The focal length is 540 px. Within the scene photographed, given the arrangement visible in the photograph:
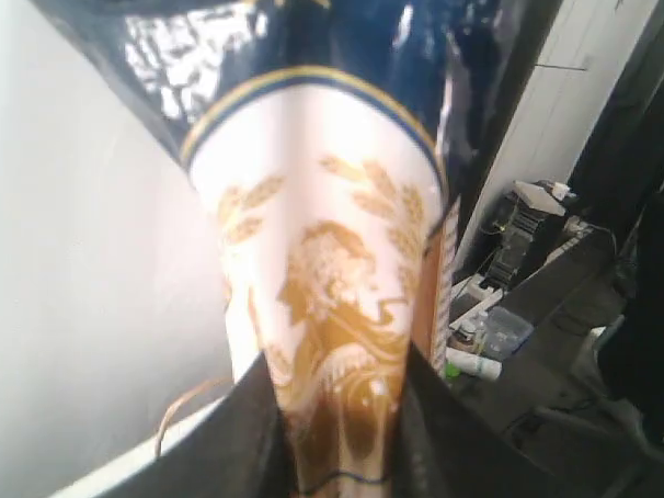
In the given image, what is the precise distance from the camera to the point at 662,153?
2.694 metres

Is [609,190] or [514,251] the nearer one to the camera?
[514,251]

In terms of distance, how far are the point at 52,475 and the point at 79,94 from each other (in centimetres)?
49.2

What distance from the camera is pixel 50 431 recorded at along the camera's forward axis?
25.63 inches

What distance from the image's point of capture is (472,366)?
1548 mm

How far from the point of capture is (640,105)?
268.7 cm

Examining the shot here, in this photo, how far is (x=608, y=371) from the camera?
49.48 inches

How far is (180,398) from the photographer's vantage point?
81.9 centimetres

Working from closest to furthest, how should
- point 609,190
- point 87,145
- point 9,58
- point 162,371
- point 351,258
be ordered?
1. point 351,258
2. point 9,58
3. point 87,145
4. point 162,371
5. point 609,190

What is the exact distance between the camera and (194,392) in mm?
835

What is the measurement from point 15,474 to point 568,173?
2.614m

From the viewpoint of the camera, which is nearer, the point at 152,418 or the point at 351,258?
the point at 351,258

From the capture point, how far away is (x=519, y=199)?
6.488 feet

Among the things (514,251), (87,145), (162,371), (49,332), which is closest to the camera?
(87,145)

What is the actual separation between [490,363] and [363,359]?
5.090 ft

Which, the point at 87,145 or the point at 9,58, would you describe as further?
the point at 87,145

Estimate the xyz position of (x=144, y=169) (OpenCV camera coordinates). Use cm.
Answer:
(-19.2, -8.1, 55.1)

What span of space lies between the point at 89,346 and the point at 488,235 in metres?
1.706

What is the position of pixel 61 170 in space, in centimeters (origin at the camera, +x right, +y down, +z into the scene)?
(-24.1, -7.0, 48.4)

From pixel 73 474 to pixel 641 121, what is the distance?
2.942 m

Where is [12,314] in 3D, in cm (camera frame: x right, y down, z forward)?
(-30.6, 6.2, 52.8)

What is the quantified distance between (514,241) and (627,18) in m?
1.019

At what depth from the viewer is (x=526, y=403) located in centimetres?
173.4
